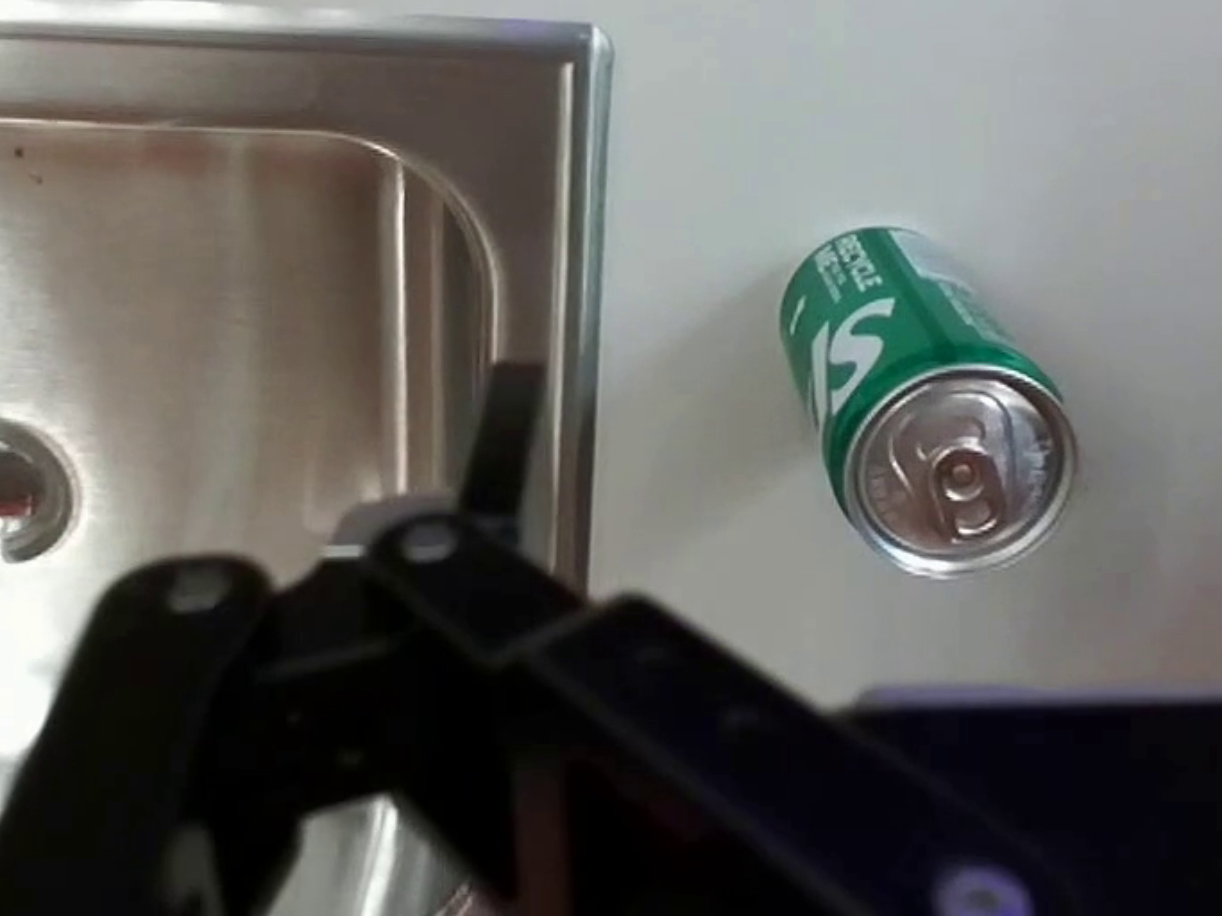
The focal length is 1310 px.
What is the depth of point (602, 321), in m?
0.405
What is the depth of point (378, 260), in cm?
40.1
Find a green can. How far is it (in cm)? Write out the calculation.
Pixel: (934, 403)
Edge pixels: (819, 438), (1027, 360)
Apparent size = √((1027 − 819)² + (438 − 360)²) = 222 px
Real size ≈ 5.4 cm
Distance from the camera = focal length × real size / apparent size = 1310 × 5.4 / 222 = 31.9 cm
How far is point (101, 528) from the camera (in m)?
0.442
